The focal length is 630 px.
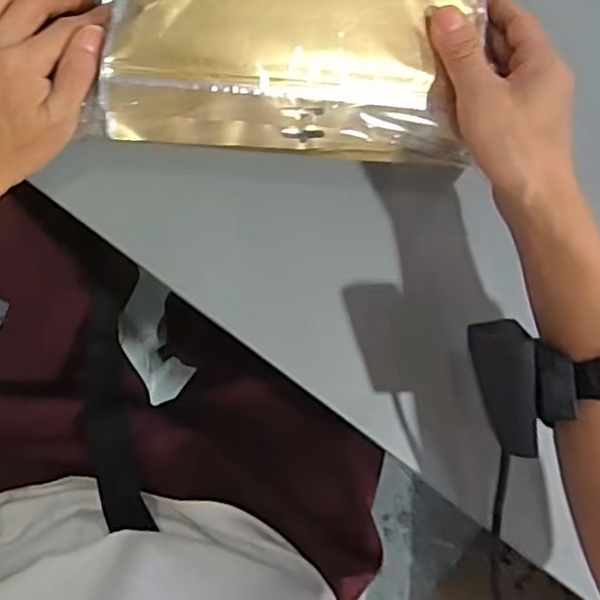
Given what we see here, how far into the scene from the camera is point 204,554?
428mm

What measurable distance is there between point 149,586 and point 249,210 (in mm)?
235

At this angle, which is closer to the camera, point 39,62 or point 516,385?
point 39,62

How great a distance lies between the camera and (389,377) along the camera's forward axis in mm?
480

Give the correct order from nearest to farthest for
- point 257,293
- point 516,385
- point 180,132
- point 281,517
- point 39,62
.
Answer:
point 39,62 < point 180,132 < point 516,385 < point 257,293 < point 281,517

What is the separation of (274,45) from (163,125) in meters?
0.08

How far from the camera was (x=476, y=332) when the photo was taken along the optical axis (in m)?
0.41

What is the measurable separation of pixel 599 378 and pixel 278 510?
0.873 feet

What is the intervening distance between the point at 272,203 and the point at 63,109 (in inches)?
6.55

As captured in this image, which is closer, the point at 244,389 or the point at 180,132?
the point at 180,132

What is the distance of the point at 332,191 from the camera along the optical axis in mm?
457

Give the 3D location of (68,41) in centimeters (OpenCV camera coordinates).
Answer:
(-13.7, -15.5, 33.9)

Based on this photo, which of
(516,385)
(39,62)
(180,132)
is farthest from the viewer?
(516,385)

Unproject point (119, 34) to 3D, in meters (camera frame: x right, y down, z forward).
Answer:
(-0.106, -0.158, 0.342)

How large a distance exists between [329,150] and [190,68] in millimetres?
108

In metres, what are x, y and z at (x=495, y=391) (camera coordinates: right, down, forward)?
(0.104, 0.044, 0.421)

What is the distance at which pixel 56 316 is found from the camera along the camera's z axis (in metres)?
0.53

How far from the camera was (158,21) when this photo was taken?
342 mm

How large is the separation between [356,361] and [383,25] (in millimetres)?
224

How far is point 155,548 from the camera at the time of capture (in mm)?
413

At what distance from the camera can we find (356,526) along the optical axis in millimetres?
570

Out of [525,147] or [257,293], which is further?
[257,293]

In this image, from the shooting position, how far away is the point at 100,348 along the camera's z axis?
52.3 cm
